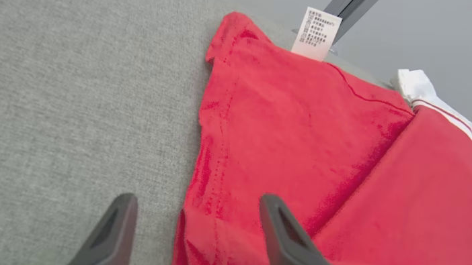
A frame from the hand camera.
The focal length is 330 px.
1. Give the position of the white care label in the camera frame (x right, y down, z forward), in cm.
7.6, -10.5, 22.8
